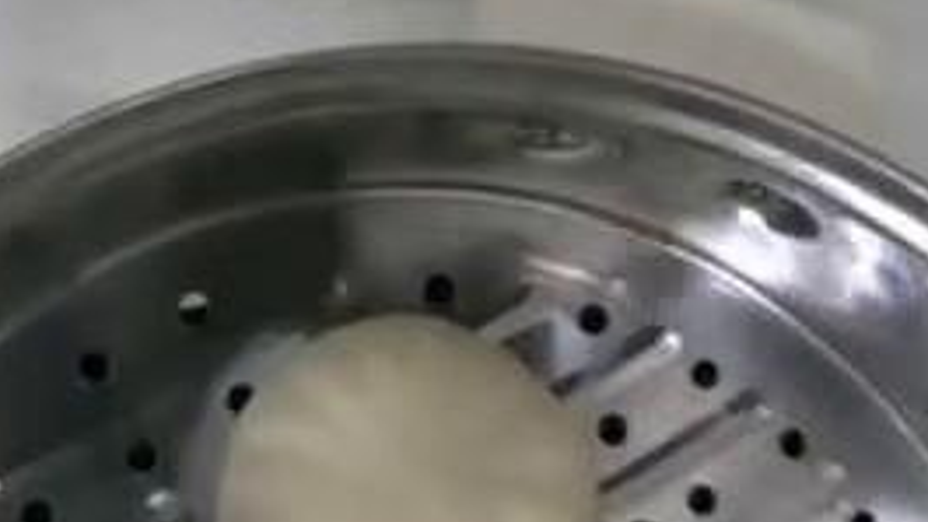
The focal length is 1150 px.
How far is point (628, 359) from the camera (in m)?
0.255
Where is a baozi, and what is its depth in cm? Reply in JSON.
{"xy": [400, 485], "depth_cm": 20.7}
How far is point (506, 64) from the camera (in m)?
0.194
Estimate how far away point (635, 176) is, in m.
0.223
